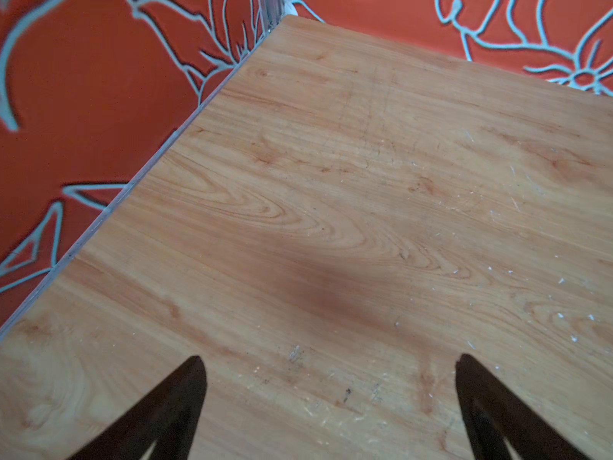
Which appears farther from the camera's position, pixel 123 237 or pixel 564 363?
pixel 123 237

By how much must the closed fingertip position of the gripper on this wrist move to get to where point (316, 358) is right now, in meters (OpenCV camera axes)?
(0.001, 0.046, 0.109)

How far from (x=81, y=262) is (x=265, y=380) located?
197 millimetres

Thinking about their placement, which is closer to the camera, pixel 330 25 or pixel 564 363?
pixel 564 363

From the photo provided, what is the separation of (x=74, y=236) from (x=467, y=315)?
1.327 ft

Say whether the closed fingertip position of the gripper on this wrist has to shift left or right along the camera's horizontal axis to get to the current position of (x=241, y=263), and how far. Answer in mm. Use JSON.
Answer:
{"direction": "left", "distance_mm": 65}

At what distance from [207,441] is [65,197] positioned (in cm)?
26.1

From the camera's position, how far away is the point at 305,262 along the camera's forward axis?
240 mm

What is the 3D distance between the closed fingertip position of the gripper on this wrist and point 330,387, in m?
0.12

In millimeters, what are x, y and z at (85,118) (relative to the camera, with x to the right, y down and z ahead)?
(-220, -105, 275)

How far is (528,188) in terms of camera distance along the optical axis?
0.857ft

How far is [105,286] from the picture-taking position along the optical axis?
9.51 inches

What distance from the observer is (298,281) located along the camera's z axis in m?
0.23

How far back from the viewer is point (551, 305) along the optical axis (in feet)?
0.68

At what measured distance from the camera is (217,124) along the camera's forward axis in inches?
12.73

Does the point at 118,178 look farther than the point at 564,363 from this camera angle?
Yes

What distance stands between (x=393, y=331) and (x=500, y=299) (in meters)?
0.10

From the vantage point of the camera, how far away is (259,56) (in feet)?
1.26

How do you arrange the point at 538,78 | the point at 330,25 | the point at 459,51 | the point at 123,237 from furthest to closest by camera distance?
the point at 330,25 → the point at 459,51 → the point at 538,78 → the point at 123,237

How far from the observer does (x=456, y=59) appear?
367 millimetres

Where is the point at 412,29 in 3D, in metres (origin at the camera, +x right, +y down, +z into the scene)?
(0.170, -0.299, 0.387)

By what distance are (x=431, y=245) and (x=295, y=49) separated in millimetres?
340

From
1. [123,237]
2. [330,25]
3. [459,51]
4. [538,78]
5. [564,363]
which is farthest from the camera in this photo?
[330,25]

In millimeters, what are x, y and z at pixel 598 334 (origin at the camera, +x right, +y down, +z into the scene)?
(243, 81, 196)

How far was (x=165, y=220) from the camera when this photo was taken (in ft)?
0.88

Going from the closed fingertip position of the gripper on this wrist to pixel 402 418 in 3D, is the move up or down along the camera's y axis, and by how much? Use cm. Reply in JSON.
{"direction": "down", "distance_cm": 7.8}

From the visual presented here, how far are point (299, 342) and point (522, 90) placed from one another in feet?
1.40
